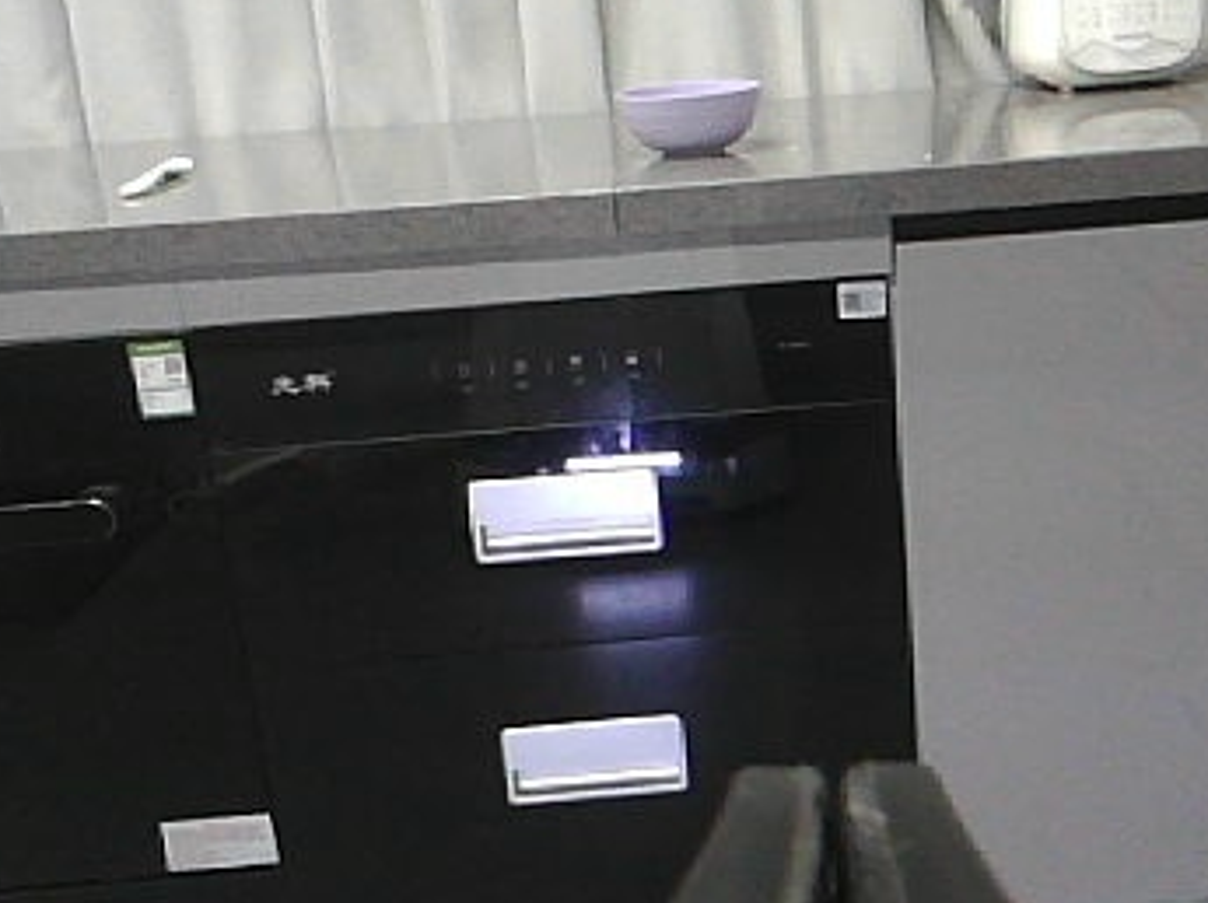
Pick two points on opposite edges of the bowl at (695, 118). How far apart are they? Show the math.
Actual size ≈ 11.5 cm
Edges: (626, 123), (755, 115)
Size in pixels = sqrt((755 - 626)^2 + (123 - 115)^2) = 129 px
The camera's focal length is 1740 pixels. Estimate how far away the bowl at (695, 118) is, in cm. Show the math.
Distance from the camera = focal length * actual size / size in pixels = 1740 * 11.5 / 129 = 155.1 cm
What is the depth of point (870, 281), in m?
1.46
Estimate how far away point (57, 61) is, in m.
2.01
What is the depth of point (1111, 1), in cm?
179.9
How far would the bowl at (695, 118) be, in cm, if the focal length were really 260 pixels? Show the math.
Distance from the camera = focal length * actual size / size in pixels = 260 * 11.5 / 129 = 23.2 cm
